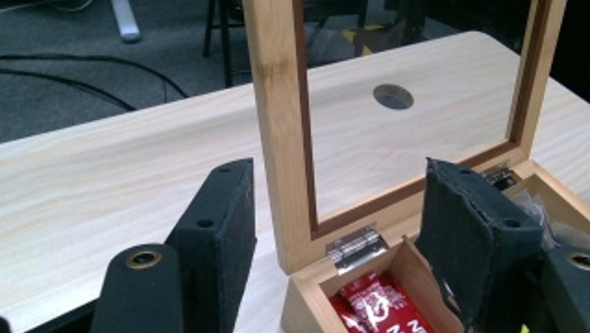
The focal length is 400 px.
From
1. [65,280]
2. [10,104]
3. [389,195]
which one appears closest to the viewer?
[389,195]

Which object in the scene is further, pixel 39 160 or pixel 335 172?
pixel 39 160

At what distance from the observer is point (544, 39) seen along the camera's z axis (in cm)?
27.0

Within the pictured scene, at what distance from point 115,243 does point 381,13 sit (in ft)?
0.841

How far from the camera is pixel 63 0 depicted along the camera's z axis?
173.8cm

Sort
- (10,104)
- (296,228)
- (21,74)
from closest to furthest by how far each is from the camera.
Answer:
(296,228) → (10,104) → (21,74)

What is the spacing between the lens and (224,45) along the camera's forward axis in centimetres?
116.5

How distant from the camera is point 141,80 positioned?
4.744 ft

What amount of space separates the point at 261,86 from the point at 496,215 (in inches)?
4.95

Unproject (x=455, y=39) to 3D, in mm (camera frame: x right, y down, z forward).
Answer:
(98, -77, 243)

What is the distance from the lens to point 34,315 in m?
0.274

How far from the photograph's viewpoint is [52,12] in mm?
1675

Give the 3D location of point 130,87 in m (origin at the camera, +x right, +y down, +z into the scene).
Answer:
(-0.571, -0.273, 1.414)

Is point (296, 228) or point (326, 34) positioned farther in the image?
point (296, 228)

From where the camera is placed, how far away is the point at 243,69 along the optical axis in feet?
5.085

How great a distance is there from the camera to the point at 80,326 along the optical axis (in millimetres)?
66

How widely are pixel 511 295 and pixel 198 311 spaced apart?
60 mm

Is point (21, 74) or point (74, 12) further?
point (74, 12)

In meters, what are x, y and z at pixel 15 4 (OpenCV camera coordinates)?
(-1.145, -0.664, 1.680)

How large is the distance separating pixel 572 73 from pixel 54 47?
5.492ft

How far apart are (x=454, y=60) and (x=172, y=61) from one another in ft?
4.744

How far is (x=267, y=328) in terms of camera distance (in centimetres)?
28.3

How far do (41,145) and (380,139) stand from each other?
31.6cm
